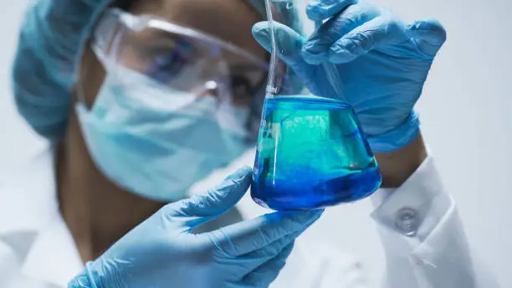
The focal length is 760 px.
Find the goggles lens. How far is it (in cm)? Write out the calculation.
Location: (184, 61)
Endpoints: (97, 26), (263, 95)
Size in pixels = √((263 − 97)² + (95 − 26)²) = 180 px
Real size ≈ 14.5 cm
Depth = focal length × real size / size in pixels = 760 × 14.5 / 180 = 61.2 cm
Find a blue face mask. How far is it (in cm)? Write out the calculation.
Location: (156, 136)
Endpoints: (78, 115), (238, 156)
Size in pixels = √((238 − 78)² + (156 − 115)²) = 165 px
Real size ≈ 13.5 cm
Depth = focal length × real size / size in pixels = 760 × 13.5 / 165 = 62.2 cm
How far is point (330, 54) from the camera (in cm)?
43.1
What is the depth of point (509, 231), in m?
0.64
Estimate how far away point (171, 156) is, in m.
0.62
